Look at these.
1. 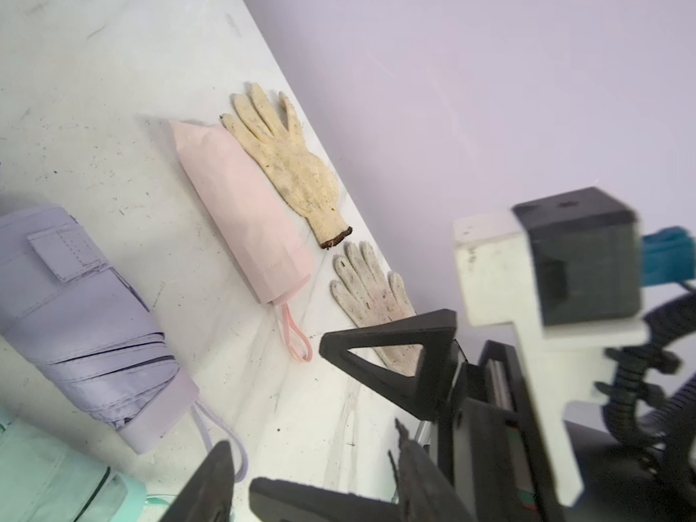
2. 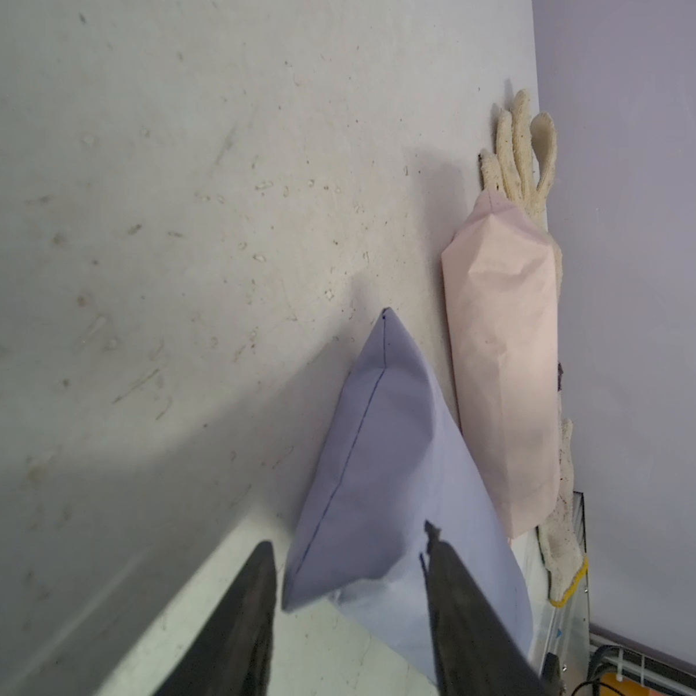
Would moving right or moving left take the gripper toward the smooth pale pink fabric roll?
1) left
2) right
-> 2
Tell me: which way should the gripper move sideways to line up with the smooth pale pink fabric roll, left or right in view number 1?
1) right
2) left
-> 2
